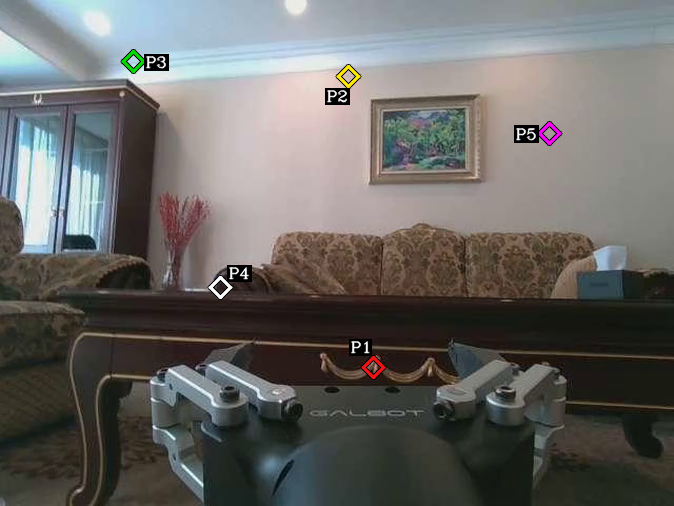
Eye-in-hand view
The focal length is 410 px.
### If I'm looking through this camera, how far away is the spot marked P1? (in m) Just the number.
0.84

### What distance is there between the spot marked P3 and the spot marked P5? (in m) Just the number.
3.40

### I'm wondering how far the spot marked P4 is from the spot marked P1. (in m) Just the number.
1.52

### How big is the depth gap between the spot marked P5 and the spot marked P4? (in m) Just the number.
0.66

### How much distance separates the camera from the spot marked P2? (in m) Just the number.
3.18

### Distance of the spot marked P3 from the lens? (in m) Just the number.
3.53

